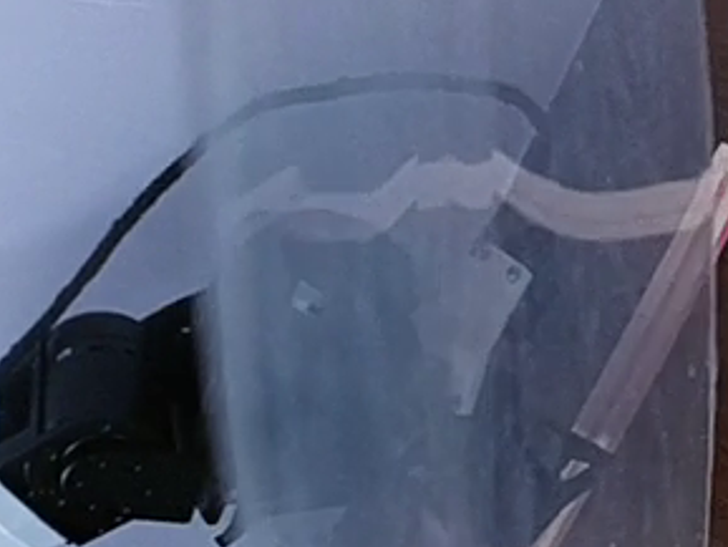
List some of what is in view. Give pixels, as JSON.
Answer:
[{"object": "sheet", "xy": [515, 520]}]

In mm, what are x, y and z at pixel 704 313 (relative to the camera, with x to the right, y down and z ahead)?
(182, 20, 434)

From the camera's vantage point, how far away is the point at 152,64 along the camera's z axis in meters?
0.565

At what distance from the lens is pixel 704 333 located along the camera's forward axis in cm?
42.9

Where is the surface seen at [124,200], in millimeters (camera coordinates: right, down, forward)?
(-169, -53, 589)

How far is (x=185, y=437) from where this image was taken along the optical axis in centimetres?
30.7

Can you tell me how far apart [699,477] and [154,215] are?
0.401 meters

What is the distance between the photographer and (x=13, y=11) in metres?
0.517

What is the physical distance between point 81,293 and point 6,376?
0.276 metres

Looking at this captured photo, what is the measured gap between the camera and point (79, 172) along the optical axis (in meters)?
0.571

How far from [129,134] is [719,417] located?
1.377 ft

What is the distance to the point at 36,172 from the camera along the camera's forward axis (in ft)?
1.834

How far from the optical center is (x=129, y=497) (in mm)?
307

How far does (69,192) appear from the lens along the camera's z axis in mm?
573

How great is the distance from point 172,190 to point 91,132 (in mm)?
72
